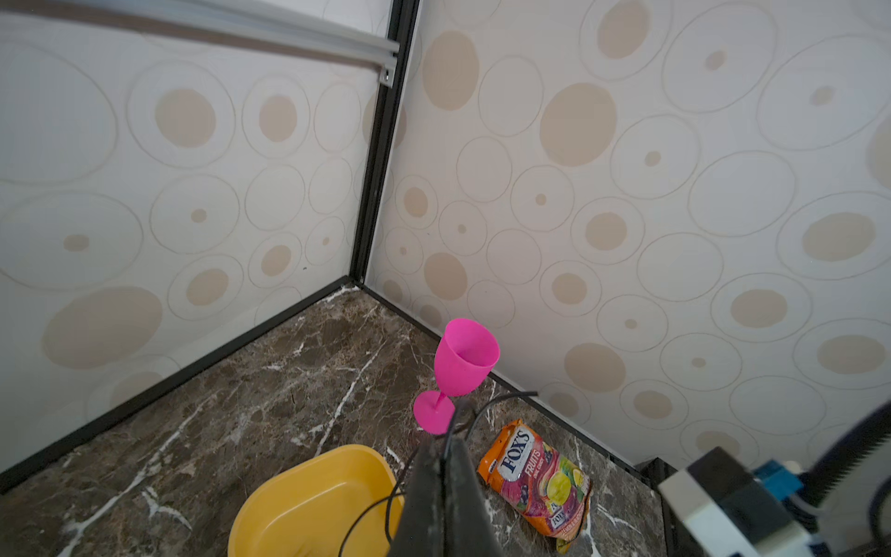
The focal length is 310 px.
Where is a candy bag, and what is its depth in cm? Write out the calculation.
Pixel: (539, 482)
Opposite edges: (516, 509), (565, 457)
Size in the image = sqrt((565 - 516)^2 + (509 - 457)^2) = 71 px
Physical size ≈ 11.1 cm
Depth = focal length * physical size / size in the image = 310 * 11.1 / 71 = 48.5 cm
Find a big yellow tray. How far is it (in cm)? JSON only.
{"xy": [295, 517], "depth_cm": 35.9}
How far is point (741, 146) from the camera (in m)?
0.384
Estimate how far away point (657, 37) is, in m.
0.383
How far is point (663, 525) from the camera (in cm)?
49.6
